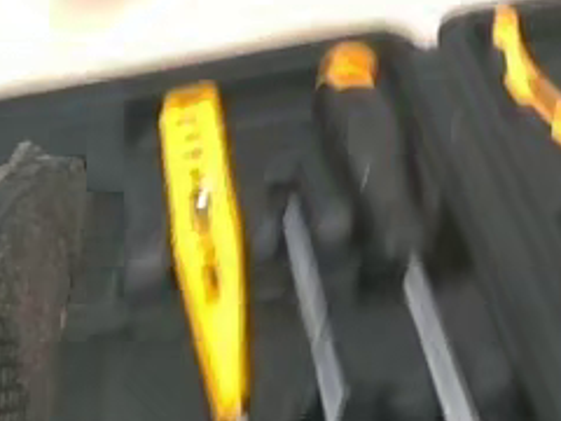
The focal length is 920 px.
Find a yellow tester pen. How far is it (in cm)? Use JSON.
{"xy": [195, 148], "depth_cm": 28.1}
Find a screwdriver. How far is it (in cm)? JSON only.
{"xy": [361, 125], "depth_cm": 27.7}
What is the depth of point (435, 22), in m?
0.35
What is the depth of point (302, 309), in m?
0.24
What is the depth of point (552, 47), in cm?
31.2
